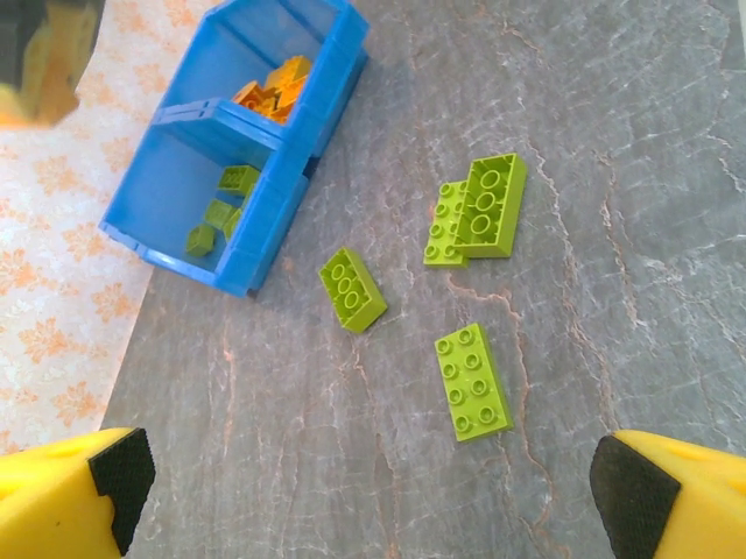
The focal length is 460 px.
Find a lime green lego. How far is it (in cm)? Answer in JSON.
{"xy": [478, 402], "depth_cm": 25.8}
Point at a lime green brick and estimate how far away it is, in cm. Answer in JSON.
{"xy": [239, 179], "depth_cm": 53.8}
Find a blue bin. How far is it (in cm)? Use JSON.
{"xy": [201, 133], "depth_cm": 49.2}
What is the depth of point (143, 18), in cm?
72.8
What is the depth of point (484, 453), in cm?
25.5
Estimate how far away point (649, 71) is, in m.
0.27
